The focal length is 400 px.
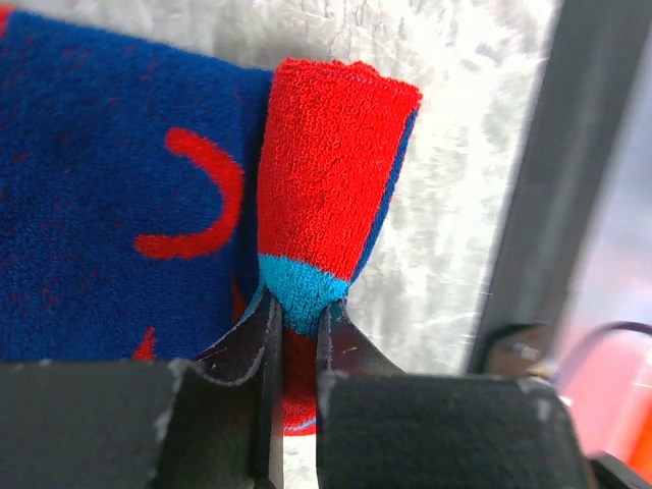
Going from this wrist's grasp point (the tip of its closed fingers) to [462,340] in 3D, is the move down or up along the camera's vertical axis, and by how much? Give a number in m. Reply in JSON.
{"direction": "down", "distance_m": 0.045}

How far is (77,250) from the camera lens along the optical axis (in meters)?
0.113

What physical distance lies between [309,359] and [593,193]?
10.91 inches

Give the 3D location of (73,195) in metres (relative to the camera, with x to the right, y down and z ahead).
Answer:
(-0.068, -0.014, 0.108)

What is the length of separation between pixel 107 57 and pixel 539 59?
0.696 feet

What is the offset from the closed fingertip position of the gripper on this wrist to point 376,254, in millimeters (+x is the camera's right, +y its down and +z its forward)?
(31, -14, 42)

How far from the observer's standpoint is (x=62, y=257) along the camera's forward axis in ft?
0.365

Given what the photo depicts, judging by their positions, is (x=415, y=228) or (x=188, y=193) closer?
(x=188, y=193)

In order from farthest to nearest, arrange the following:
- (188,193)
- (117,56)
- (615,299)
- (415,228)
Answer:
(615,299) → (415,228) → (188,193) → (117,56)

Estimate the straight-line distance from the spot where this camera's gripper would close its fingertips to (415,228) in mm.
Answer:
78

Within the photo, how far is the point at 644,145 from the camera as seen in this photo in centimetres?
31.8

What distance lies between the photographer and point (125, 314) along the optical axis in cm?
12.5

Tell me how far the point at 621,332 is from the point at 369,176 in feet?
1.632

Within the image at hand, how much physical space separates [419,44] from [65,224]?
0.147 m

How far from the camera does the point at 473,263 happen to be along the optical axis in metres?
0.242

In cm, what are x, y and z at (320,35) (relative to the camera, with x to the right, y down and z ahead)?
(-0.1, -7.5, 13.9)

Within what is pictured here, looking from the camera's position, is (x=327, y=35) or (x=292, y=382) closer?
(x=292, y=382)

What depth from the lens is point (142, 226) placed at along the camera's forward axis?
11.9 cm

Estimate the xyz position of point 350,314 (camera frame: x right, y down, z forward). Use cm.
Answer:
(1.3, 3.3, 19.5)

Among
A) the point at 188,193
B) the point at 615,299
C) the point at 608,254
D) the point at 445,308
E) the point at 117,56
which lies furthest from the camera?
the point at 615,299

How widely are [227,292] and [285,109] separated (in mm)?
68

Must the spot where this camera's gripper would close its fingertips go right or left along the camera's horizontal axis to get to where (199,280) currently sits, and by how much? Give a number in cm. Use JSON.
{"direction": "left", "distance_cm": 3.6}

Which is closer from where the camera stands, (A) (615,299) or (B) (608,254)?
(B) (608,254)

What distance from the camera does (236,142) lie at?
0.125 metres

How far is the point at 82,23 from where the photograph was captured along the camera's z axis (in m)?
0.102

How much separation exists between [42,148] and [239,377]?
0.267 feet

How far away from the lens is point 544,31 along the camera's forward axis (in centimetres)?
20.9
